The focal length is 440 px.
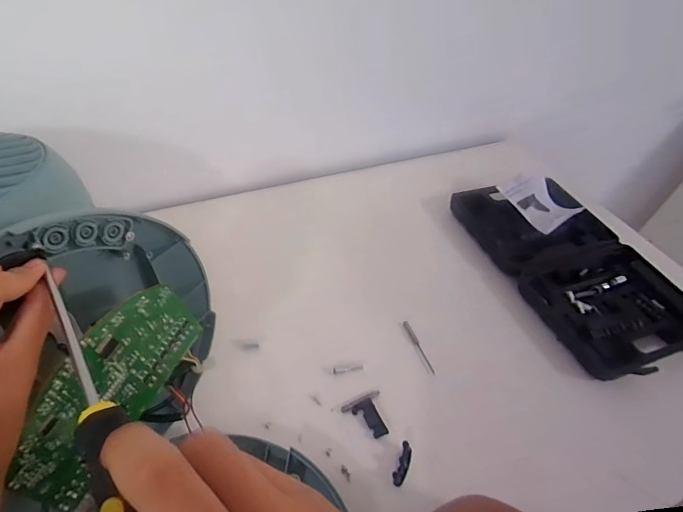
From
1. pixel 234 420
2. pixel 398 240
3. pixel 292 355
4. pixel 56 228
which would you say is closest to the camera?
pixel 56 228

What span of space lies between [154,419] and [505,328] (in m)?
0.431

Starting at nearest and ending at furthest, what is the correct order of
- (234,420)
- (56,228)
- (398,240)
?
1. (56,228)
2. (234,420)
3. (398,240)

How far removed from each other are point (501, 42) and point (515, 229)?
36.3 centimetres

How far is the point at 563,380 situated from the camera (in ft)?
1.784

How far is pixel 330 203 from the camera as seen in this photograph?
2.139ft

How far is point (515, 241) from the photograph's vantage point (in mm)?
680

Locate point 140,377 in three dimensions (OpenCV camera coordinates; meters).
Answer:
(-0.140, 0.085, 0.301)

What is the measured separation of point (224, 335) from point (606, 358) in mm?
450

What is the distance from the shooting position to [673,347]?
56.6 cm

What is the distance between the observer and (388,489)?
42.9 centimetres

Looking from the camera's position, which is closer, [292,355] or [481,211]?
[292,355]

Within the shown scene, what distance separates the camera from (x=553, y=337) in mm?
573

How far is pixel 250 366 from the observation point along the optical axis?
502 mm

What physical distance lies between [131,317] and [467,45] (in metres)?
0.533

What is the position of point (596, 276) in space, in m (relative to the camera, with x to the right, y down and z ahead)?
(0.353, 0.028, 0.641)

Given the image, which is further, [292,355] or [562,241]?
[562,241]

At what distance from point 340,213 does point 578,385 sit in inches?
14.35

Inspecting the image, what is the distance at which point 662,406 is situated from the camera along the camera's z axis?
19.78 inches

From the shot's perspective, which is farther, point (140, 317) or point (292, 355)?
point (292, 355)

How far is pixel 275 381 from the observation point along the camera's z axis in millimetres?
493

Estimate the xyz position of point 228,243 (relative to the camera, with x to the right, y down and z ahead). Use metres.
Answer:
(-0.157, -0.017, 0.605)

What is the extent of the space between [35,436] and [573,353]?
55.5 cm
